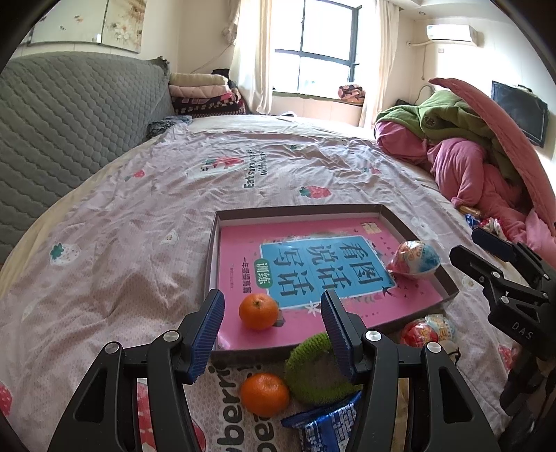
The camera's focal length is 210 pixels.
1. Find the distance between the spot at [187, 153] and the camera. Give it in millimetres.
601
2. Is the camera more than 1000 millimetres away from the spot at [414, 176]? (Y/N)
N
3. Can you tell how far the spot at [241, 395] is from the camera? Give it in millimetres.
135
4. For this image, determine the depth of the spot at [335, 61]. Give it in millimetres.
2482
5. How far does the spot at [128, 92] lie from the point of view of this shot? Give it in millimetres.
721
